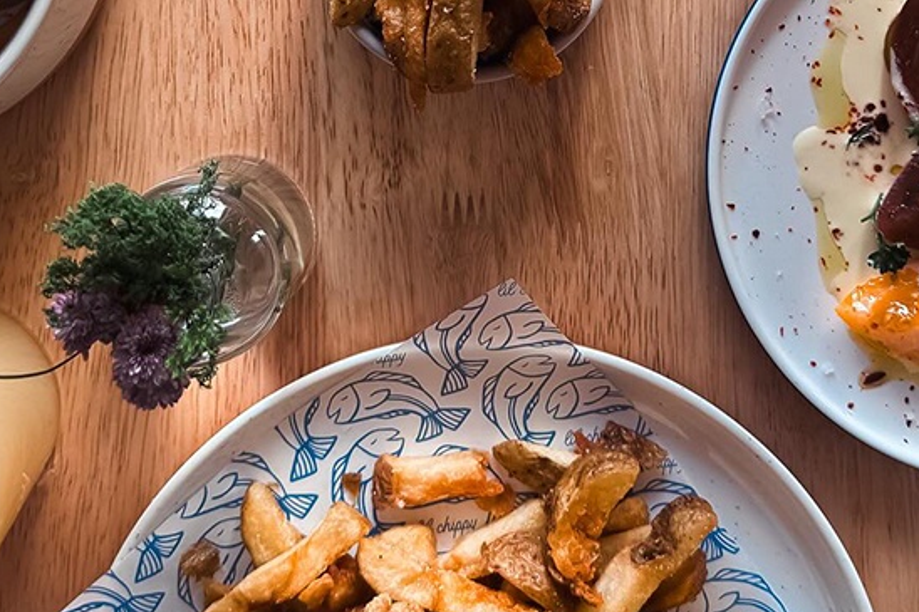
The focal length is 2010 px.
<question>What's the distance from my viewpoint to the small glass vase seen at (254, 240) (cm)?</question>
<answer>61.4</answer>
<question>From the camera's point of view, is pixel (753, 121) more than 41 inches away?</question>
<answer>no</answer>
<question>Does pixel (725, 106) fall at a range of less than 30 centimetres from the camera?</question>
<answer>no</answer>
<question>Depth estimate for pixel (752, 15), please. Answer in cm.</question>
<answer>61.4</answer>
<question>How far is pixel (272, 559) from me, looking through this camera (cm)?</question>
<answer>60.0</answer>
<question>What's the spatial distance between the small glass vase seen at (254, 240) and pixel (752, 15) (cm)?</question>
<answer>16.7</answer>
